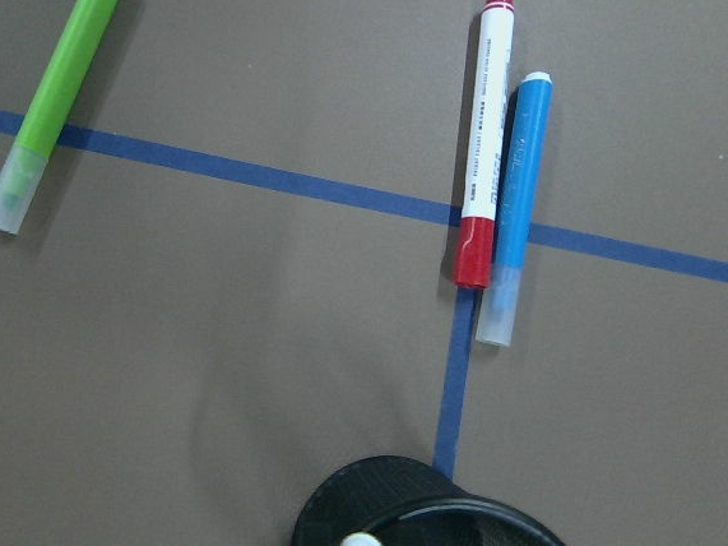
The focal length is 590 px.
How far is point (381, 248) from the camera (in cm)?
27.4
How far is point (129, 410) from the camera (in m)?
0.25
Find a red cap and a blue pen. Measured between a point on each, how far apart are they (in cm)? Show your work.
Red cap: at (474, 251), depth ~ 26.8 cm
Blue pen: at (496, 315), depth ~ 26.6 cm
Gap in the image plane ~ 3.0 cm
Depth gap = 26.8 - 26.6 = 0.2 cm
Distance = sqrt(gap in the image plane**2 + depth gap**2) = sqrt(3.0**2 + 0.2**2) = 3.0 cm
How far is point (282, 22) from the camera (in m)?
0.29
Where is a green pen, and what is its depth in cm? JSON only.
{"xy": [9, 200], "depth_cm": 24.8}
